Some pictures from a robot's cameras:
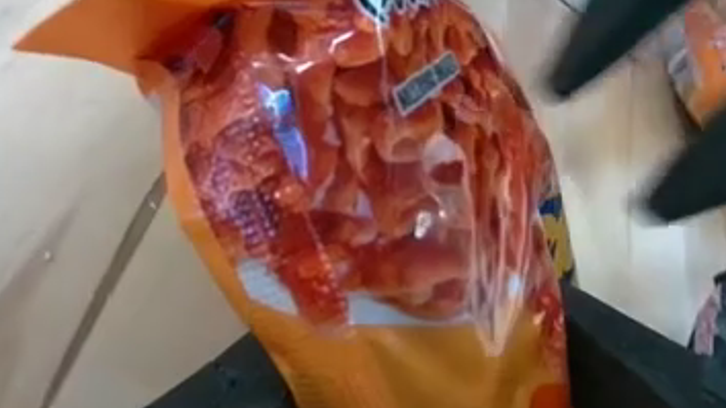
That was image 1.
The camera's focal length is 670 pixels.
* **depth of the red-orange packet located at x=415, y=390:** 71mm
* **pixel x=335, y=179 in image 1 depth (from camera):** 70mm
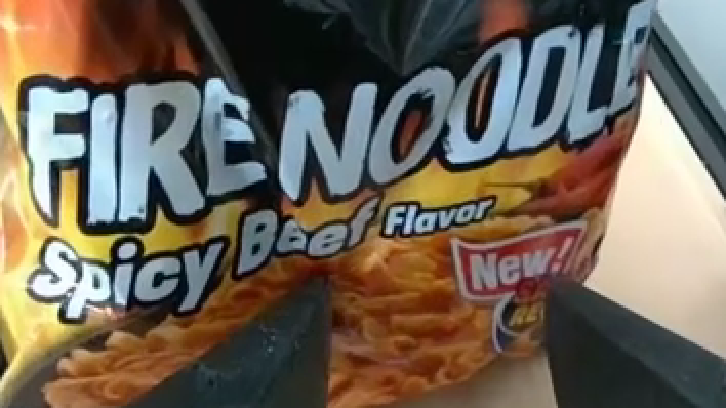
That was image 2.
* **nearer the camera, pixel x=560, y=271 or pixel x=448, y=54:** pixel x=448, y=54
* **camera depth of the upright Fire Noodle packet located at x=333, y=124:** 89mm
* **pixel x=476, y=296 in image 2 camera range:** 111mm
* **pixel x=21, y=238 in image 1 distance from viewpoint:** 124mm
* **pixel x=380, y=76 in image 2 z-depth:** 87mm
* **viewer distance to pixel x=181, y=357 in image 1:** 135mm
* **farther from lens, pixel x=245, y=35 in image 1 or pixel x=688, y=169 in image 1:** pixel x=688, y=169 in image 1
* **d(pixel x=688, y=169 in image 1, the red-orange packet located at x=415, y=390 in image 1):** 124mm
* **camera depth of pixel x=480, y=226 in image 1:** 76mm
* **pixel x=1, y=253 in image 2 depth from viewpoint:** 93mm
